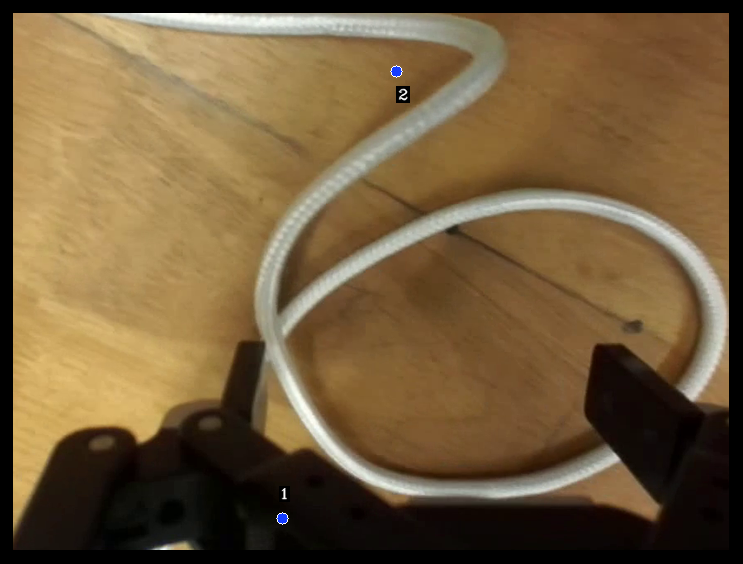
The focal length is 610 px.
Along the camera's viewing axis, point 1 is 3 inches out.
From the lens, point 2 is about 7 inches away.
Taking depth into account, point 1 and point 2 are 5 inches apart.
